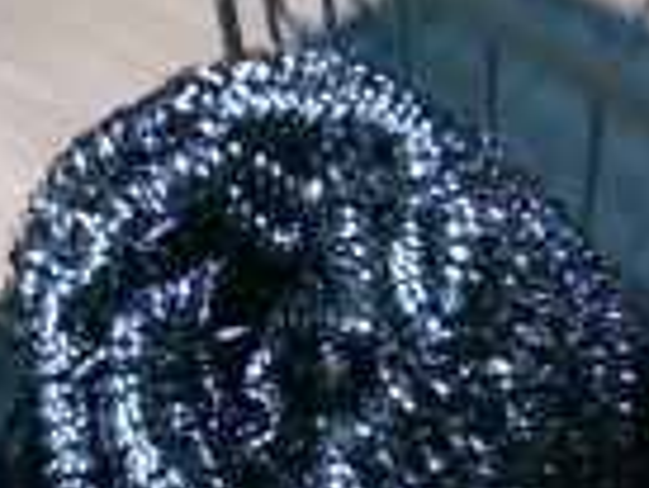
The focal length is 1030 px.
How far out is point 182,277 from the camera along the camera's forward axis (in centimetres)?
8.3

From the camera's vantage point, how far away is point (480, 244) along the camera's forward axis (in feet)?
0.274

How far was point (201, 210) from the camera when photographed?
0.278ft

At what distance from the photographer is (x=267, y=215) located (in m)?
0.085

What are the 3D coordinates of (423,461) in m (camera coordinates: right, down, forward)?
(0.007, 0.017, 0.078)

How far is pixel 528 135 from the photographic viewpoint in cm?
29.4

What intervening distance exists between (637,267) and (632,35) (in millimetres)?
77

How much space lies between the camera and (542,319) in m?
0.083

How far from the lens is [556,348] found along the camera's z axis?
3.26 inches

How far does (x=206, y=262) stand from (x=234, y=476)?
0.018 metres

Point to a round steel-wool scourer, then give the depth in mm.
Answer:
(329,386), 82 mm

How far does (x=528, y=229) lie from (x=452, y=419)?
1.7 centimetres

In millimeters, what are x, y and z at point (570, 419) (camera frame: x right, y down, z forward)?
(19, 14, 82)

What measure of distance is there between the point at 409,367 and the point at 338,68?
1.07 inches

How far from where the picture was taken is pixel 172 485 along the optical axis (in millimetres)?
76
